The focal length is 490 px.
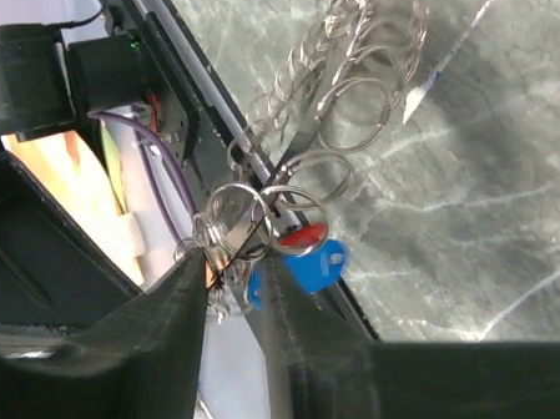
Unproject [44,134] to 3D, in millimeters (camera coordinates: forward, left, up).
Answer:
(383, 191, 61)

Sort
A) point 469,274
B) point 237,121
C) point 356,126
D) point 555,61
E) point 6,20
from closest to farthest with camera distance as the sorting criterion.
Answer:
point 555,61
point 469,274
point 356,126
point 237,121
point 6,20

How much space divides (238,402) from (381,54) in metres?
0.420

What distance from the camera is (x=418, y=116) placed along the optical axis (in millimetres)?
198

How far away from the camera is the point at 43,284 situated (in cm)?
15.6

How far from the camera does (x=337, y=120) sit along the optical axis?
242 mm

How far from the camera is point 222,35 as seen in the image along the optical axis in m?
0.316

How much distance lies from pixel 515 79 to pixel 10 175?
0.563ft

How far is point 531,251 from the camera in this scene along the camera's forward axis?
0.174 metres

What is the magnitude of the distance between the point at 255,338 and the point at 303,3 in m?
0.278

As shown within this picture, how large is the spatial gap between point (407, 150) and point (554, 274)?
7.2 centimetres

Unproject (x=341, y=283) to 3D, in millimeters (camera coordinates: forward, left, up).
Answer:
(284, -34, -42)

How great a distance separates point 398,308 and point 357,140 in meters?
0.085

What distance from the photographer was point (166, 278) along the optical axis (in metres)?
0.115

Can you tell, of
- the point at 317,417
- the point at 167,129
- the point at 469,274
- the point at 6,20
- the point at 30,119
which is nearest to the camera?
the point at 317,417

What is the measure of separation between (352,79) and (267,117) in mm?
94

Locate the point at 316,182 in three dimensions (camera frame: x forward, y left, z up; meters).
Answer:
(0.274, -0.020, 0.015)

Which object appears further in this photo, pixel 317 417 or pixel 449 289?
pixel 449 289

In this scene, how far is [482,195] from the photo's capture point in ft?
0.604

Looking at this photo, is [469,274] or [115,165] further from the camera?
[115,165]

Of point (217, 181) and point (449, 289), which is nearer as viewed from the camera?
point (449, 289)

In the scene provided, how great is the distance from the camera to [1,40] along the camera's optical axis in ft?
1.163

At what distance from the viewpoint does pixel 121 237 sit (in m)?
0.715
